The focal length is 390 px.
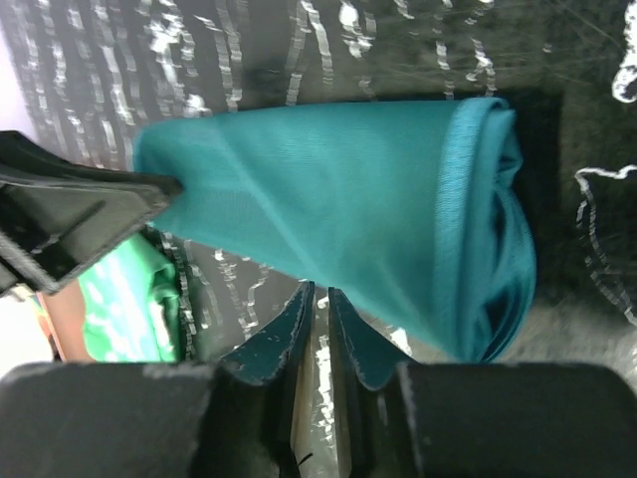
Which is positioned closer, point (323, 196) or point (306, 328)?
point (306, 328)

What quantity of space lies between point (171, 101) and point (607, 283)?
10.62 inches

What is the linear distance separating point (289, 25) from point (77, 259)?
170mm

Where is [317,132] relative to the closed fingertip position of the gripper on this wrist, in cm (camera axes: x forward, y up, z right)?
(0.7, 6.3, 0.0)

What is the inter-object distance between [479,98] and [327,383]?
0.186m

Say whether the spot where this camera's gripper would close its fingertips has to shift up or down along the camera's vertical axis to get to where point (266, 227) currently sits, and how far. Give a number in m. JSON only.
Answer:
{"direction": "up", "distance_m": 0.027}

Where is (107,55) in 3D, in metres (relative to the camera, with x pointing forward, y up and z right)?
(0.324, 0.158, -0.180)

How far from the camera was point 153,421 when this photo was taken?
0.033 metres

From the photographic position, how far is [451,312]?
119 mm

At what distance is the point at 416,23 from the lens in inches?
5.21

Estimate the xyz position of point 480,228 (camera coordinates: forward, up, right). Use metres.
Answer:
(0.113, 0.004, 0.046)

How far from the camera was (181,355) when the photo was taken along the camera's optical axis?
1.365ft

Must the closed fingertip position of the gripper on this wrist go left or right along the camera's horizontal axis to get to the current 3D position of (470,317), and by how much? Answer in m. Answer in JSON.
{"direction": "right", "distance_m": 0.047}

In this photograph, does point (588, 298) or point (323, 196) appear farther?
point (323, 196)

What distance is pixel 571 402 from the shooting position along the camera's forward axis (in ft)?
0.105

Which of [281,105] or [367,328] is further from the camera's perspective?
[281,105]

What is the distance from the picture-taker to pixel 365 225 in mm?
142

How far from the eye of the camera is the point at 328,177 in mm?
154

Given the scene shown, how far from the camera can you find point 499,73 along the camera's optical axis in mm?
119

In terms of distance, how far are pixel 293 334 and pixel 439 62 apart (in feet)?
0.334

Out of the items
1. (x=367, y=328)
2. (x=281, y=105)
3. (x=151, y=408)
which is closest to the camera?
(x=151, y=408)

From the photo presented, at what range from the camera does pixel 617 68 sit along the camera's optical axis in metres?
0.099

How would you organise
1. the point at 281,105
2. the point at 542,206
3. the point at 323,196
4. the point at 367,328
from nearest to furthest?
the point at 367,328
the point at 542,206
the point at 323,196
the point at 281,105

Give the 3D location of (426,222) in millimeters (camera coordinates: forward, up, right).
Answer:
(121, 6, 32)

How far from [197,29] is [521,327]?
8.89 inches

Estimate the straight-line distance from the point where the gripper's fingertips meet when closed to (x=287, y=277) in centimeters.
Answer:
8.9

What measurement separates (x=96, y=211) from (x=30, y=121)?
1.853ft
